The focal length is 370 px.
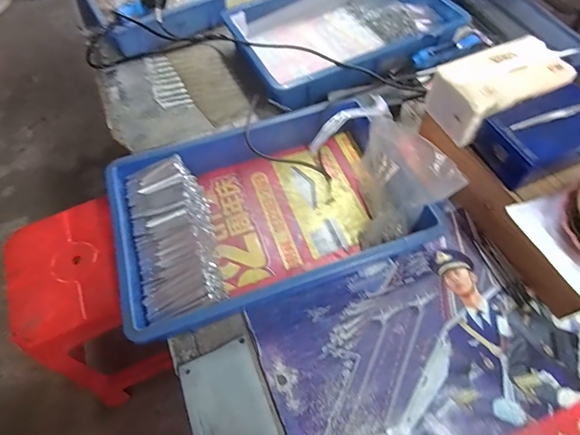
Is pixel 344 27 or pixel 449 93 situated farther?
pixel 344 27

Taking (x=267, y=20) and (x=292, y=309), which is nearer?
(x=292, y=309)

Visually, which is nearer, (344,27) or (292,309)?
(292,309)

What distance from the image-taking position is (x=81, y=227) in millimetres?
766

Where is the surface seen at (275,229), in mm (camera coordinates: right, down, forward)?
(-23, 19, 581)

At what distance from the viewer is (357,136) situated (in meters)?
0.67

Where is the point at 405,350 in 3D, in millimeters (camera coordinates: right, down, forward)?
(151, 174, 489)

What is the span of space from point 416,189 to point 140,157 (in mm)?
415

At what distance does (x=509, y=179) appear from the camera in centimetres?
48.7

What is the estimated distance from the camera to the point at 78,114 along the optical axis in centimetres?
154.3

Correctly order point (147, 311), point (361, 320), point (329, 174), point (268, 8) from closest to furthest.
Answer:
1. point (147, 311)
2. point (361, 320)
3. point (329, 174)
4. point (268, 8)

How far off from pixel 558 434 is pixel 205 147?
60.2 centimetres

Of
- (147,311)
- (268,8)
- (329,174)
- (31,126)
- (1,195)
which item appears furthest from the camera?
(31,126)

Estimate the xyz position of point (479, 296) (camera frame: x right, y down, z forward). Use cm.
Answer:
(26.5, 11.0, 52.2)

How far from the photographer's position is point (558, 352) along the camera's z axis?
482 mm

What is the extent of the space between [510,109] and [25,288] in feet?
2.89

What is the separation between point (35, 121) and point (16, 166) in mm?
212

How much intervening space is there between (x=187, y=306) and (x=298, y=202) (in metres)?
0.25

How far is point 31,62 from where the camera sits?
1.72 metres

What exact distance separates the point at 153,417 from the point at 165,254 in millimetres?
751

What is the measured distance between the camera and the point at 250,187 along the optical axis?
62.0cm

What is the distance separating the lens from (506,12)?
3.468ft

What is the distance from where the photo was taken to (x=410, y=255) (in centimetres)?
55.4
